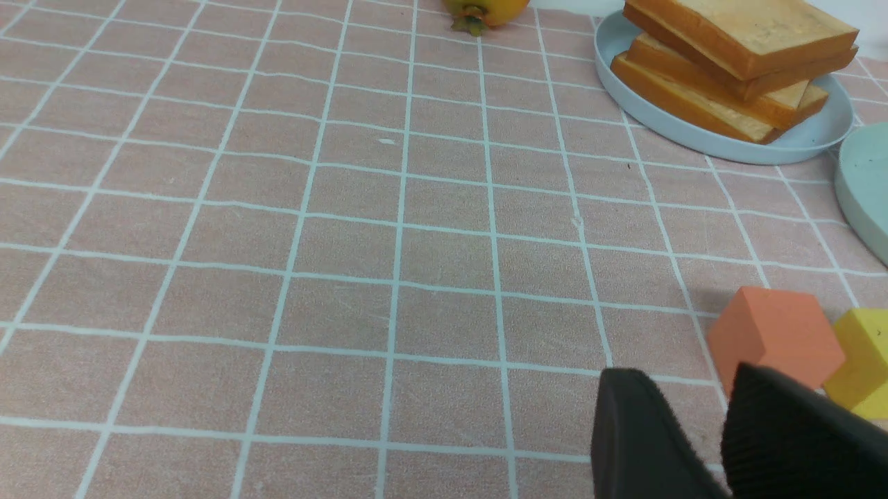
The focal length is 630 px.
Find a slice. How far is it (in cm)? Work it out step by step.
Pixel: (676, 99)
Endpoints: (611, 64), (768, 143)
Apparent size = √((768 − 611)² + (143 − 64)²) = 176 px
Actual size ≈ 11.1 cm
Depth = focal length × actual size ÷ apparent size = 630 × 11.1 ÷ 176 = 39.7 cm
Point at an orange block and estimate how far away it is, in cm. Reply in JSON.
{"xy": [772, 330], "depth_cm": 24.6}
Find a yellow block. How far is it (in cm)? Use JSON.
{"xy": [855, 387], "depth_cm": 26.0}
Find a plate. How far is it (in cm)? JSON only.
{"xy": [824, 129], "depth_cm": 42.7}
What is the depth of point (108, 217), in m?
0.27
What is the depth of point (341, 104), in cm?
36.1
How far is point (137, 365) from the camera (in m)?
0.22
